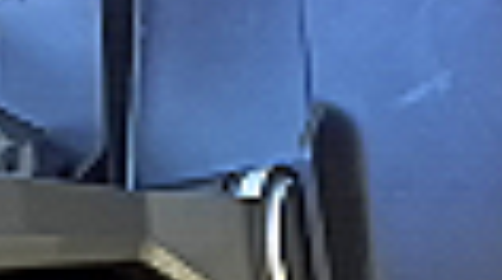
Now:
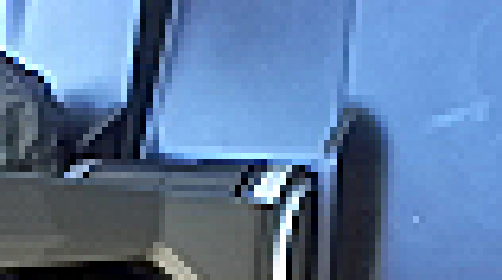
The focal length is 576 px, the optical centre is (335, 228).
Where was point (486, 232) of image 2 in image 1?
[470, 195]
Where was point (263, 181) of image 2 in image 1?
[244, 181]
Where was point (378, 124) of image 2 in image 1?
[346, 113]
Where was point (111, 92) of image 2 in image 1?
[87, 137]
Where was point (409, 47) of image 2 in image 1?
[364, 37]
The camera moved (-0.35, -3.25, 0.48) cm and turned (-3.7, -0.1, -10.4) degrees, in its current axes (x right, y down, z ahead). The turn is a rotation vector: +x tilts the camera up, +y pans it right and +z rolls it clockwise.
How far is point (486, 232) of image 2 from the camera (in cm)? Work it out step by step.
Match in image 1: (470, 195)
Lens distortion: small
With the camera's turn undone = (470, 195) rotated by (3.7, 0.1, 10.4) degrees = (479, 183)
Disparity in y = 183 - 232 = -49 px
Pixels from centre = 183 - 228 = -45 px
Depth = (focal length * move down - pixels from centre * move ahead) / disparity = (576 * (-3.25) - (-45) * 0.48) / (-49) = (-1872 - (-21.6)) / (-49) = -1850.4 / (-49) = 37.8 cm
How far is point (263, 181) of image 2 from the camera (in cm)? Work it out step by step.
Match in image 1: (244, 181)
Lens distortion: small
With the camera's turn undone = (244, 181) rotated by (3.7, 0.1, 10.4) degrees = (258, 128)
Disparity in y = 128 - 181 = -53 px
Pixels from centre = 128 - 228 = -100 px
Depth = (focal length * move down - pixels from centre * move ahead) / disparity = (576 * (-3.25) - (-100) * 0.48) / (-53) = (-1872 - (-48)) / (-53) = -1824 / (-53) = 34.4 cm
